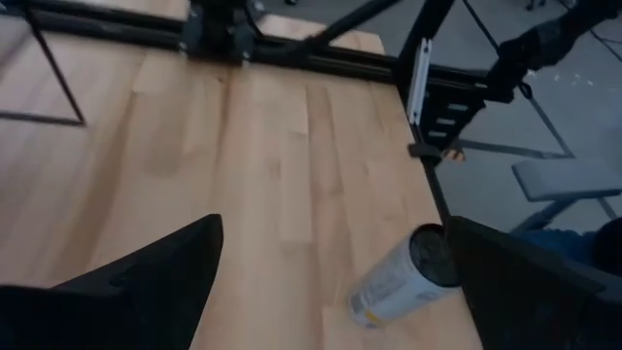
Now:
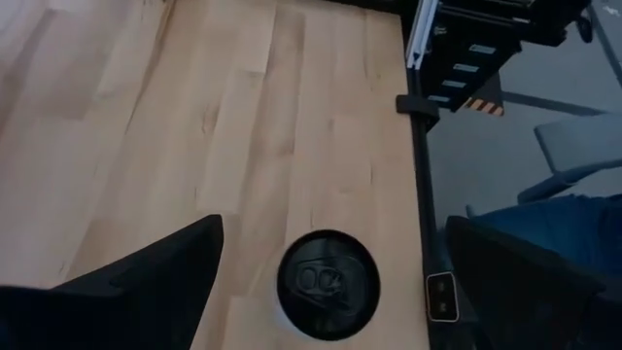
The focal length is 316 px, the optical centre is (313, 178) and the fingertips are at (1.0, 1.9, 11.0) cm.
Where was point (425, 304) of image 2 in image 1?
[467, 304]
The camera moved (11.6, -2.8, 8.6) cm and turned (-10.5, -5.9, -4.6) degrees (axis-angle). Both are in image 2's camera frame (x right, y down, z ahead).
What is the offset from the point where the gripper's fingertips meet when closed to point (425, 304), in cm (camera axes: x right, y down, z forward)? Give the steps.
In image 1: (467, 304)
Lens distortion: small
Without the rotation = (467, 304) rotated by (10.5, 5.9, 4.6) degrees = (490, 259)
Parallax in x = 490 - 425 = 65 px
Pixels from centre = 490 - 313 = 177 px
Depth = (focal length * move right - pixels from centre * move ahead) / parallax = (316 * 11.6 - 177 * 8.6) / 65 = (3665.6 - 1522.2) / 65 = 2143.4 / 65 = 33.0 cm
Right of the camera ≈ 11.8 cm
Down from the camera ≈ 13.4 cm
Offset = (right, down, depth) - fingertips = (11.8, 13.4, 33.0) - (1.0, 1.9, 11.0) = (10.8, 11.5, 22.0) cm
Between the fingers? no
